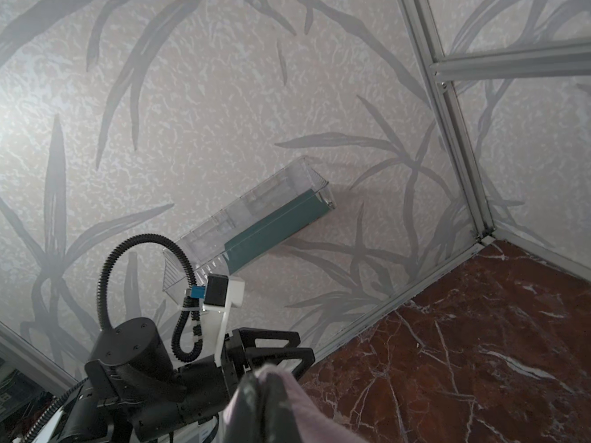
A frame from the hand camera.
> distance from camera to the spot at (496, 331)? Answer in a sentence.
In camera coordinates, the spot at (496, 331) has a depth of 607 mm.
> Let me check the distance from the spot at (356, 370) to the spot at (213, 133). Answer in a sentence.
The vector from the spot at (356, 370) to the spot at (213, 133) has a length of 552 mm.
> what is distance of the spot at (290, 36) to the camera
Answer in a sentence.
Seen from the camera, the spot at (290, 36) lies at a depth of 544 mm.
> Which is nearer to us in this shot, the spot at (356, 370) or the spot at (213, 133)? Answer in a sentence.
In the depth comparison of the spot at (356, 370) and the spot at (213, 133), the closer one is the spot at (213, 133).
